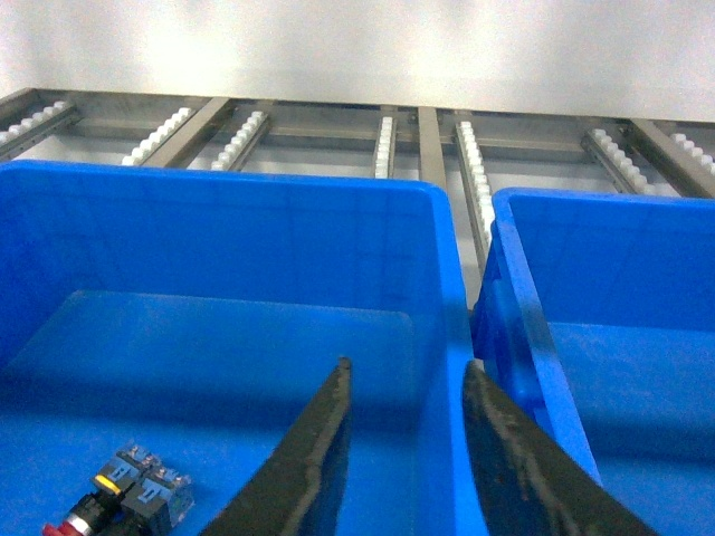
What's the camera depth reading for the point at (377, 478)? Answer in a sentence.
The depth is 36.4 cm.

Depth estimate for the point at (154, 348), please. Tell me briefly.
46.0 cm, roughly.

I need to know which is nearer the camera, the point at (131, 187) or the point at (169, 487). Tell me briefly.
The point at (169, 487), by the look of it.

Find which of the point at (613, 163) and the point at (553, 411) lies farther from the camera. Answer in a sentence.
That's the point at (613, 163).

I want to know how far the point at (92, 519) is from the camera. Answer in a sentence.
The point at (92, 519) sits about 30.3 cm away.

